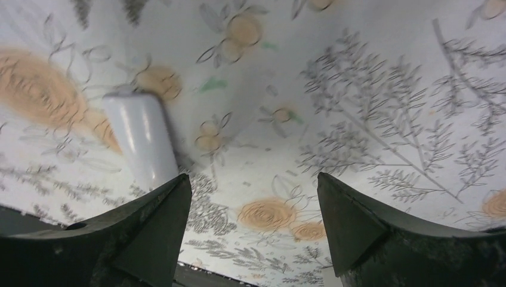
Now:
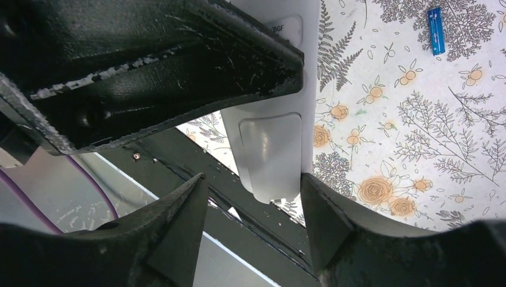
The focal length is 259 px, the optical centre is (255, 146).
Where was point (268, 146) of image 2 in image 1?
moved
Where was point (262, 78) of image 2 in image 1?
moved
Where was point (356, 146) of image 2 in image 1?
[218, 154]
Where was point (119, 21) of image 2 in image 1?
out of view
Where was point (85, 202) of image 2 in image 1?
out of view
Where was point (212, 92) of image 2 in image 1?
moved
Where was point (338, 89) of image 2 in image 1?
[132, 22]
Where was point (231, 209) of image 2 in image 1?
hidden
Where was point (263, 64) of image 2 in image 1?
moved
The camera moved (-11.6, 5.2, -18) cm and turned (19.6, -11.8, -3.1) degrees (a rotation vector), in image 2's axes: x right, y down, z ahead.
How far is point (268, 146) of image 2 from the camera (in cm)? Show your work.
In image 1: it moved, so can't triangulate
Estimated depth ≈ 12.1 cm
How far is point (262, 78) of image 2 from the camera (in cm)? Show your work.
In image 1: it moved, so can't triangulate
Estimated depth ≈ 8.4 cm
